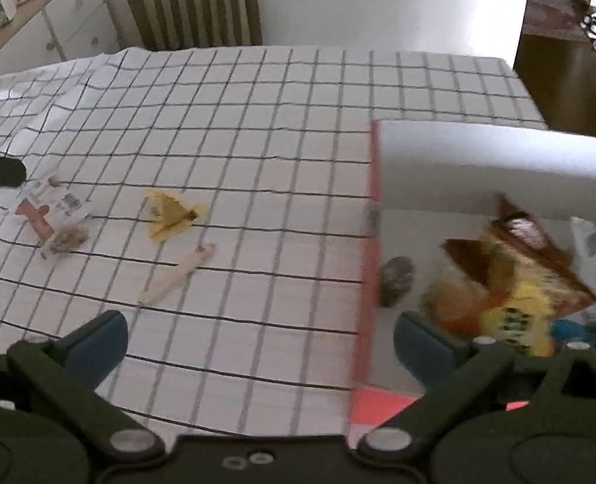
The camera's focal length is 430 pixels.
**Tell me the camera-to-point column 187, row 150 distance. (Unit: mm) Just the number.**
475

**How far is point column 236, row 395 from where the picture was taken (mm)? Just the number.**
315

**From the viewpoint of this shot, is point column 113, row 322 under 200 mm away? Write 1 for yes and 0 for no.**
1

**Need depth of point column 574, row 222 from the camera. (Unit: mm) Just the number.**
332

